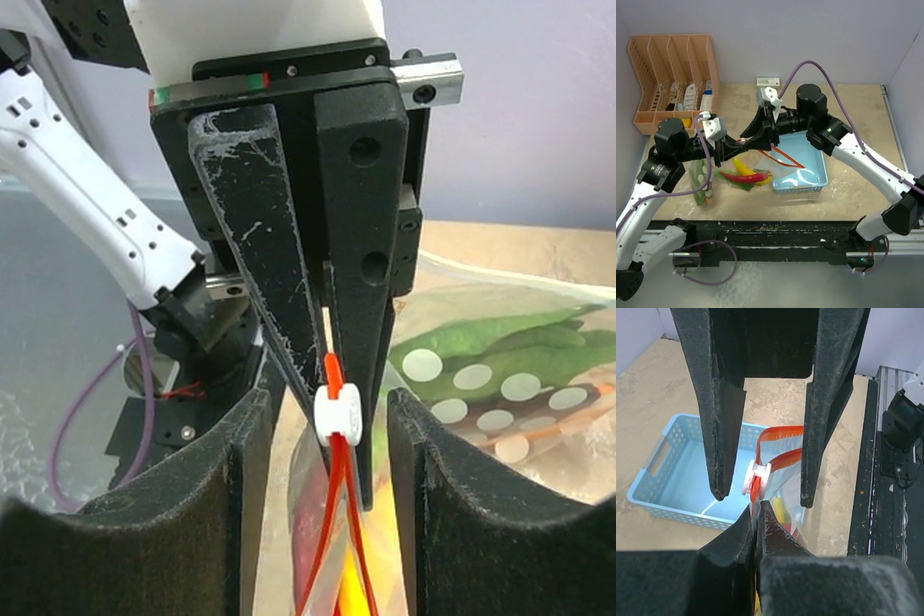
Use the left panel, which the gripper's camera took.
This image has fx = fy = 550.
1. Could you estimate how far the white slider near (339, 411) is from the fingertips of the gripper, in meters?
0.007 m
